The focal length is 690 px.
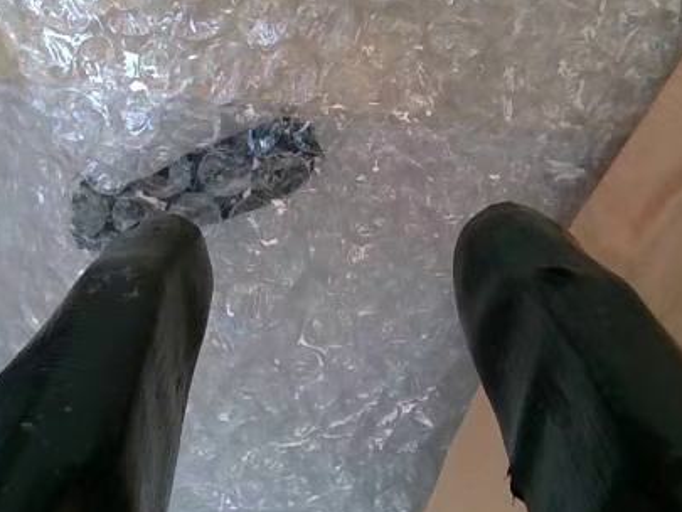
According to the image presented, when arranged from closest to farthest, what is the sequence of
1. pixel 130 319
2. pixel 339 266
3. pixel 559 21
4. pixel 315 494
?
1. pixel 130 319
2. pixel 559 21
3. pixel 339 266
4. pixel 315 494

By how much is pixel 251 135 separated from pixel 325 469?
10.0cm

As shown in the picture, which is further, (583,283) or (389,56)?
(389,56)

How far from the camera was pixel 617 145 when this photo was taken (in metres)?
0.137

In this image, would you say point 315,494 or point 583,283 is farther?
point 315,494

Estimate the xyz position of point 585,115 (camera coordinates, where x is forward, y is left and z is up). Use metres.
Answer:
(0.135, -0.048, 0.028)

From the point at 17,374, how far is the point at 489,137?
0.101 m

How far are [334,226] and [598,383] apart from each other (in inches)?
3.42

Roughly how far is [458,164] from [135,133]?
0.218 feet

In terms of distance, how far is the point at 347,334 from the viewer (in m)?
0.165

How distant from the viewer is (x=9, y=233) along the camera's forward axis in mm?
155

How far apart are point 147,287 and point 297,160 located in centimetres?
6.7

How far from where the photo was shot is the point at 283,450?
0.613 feet

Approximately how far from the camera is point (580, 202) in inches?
5.73

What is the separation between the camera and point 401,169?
0.462 ft

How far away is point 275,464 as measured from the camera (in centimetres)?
19.0

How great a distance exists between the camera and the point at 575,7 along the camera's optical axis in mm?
124

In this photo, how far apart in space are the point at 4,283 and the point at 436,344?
10.7 centimetres

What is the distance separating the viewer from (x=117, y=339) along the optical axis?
0.067 m

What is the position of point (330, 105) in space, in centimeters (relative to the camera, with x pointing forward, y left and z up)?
(13.1, 0.2, 2.9)

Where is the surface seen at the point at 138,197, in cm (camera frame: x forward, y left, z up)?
(14.1, 4.3, 1.2)

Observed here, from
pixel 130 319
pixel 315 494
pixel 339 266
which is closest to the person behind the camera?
pixel 130 319
